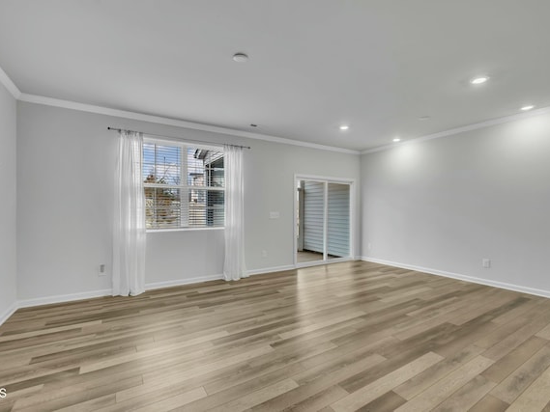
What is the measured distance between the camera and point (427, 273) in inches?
210

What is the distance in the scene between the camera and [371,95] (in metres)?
3.54

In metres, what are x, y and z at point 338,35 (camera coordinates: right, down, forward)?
(0.55, -1.45, 2.31)

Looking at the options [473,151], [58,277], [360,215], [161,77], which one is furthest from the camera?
[360,215]

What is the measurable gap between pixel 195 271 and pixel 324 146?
3875 mm

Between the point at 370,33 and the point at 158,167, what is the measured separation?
3.68 metres

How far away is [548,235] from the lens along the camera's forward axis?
12.7 ft

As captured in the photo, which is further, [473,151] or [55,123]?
[473,151]

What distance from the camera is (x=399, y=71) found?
293 centimetres

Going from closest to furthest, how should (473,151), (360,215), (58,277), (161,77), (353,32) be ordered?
(353,32)
(161,77)
(58,277)
(473,151)
(360,215)

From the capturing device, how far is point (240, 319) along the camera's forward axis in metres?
3.23

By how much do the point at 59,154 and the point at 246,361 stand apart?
3741mm

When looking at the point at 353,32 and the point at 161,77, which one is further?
the point at 161,77

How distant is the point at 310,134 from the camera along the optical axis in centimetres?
544

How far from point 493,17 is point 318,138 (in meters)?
3.75

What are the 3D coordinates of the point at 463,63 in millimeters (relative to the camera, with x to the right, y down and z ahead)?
(1925, -1459, 2728)

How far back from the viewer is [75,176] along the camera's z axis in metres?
3.99

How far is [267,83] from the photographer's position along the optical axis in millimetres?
3233

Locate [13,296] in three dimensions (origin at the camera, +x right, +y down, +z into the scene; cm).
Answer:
(-326, 113, 354)

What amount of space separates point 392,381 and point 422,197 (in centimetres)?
434

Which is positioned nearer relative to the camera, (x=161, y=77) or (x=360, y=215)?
(x=161, y=77)

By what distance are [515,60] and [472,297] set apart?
121 inches

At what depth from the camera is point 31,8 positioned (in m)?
2.08
